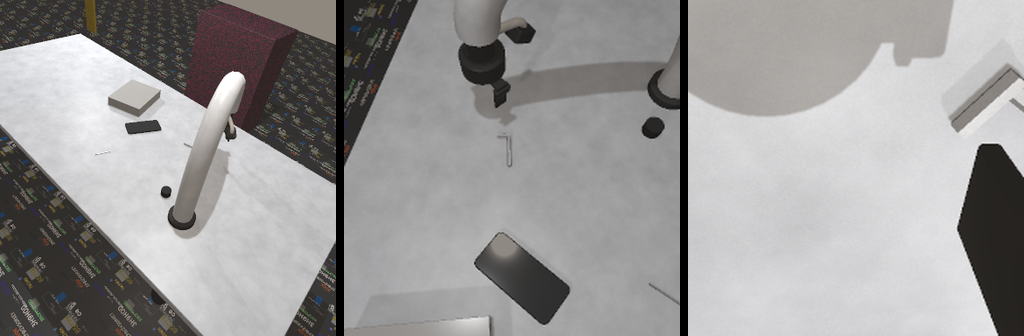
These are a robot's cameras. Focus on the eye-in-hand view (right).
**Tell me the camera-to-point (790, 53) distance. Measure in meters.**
0.150

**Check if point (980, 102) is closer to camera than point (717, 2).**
no

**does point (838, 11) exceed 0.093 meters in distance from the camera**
yes

